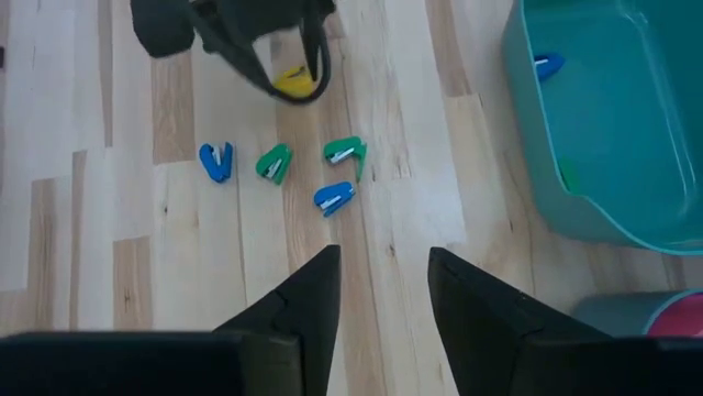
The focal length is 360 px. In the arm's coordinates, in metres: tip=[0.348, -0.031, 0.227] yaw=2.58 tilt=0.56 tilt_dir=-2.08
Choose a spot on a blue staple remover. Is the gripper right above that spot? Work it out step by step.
Blue staple remover: pixel (335, 194)
Where the gripper would land: (371, 268)
Error right in the picture ≈ -0.034 m
Error up in the picture ≈ 0.069 m
Picture right, in the arm's axes = (cos(yaw), sin(yaw)) = (cos(2.58), sin(2.58)) = (-0.846, 0.533)
Picture up, in the arm's axes = (-sin(yaw), cos(yaw)) = (-0.533, -0.846)
Move = error right × picture right + error up × picture up = -0.034 × (-0.846, 0.533) + 0.069 × (-0.533, -0.846) = (-0.008, -0.076) m
Target = tip + move = (0.348, -0.031) + (-0.008, -0.076) = (0.340, -0.107) m
Length of the move = √((-0.008)² + (-0.076)²) = 0.076 m
Lined up (within 0.02 m)? 0.076 ≥ 0.02, so no
